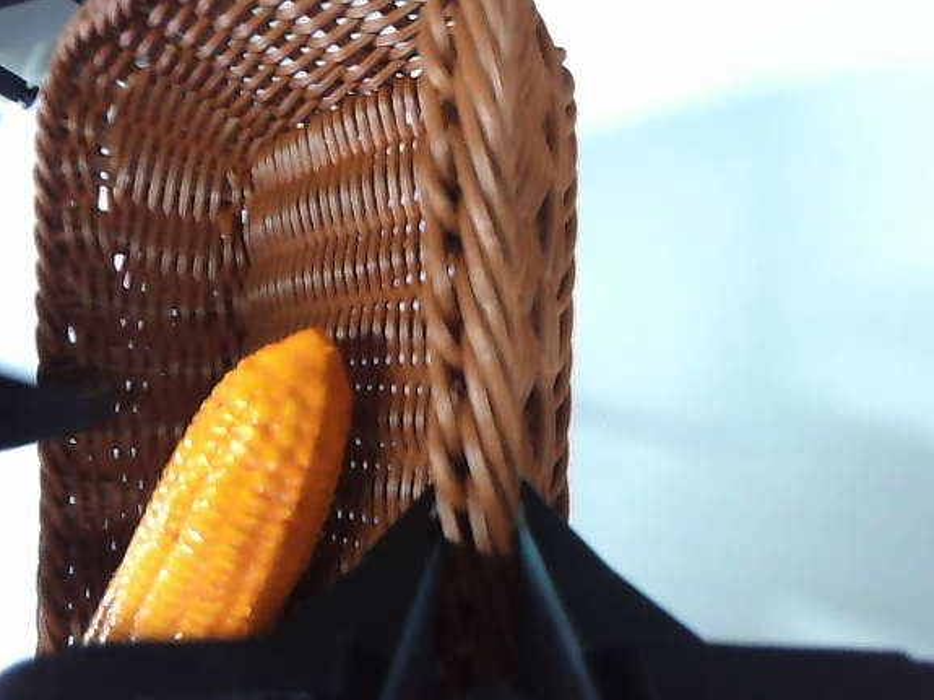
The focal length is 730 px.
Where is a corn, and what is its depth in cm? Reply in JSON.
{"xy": [241, 492], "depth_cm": 18.3}
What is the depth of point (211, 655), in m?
0.057
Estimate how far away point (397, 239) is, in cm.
21.0
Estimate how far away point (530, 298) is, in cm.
12.2
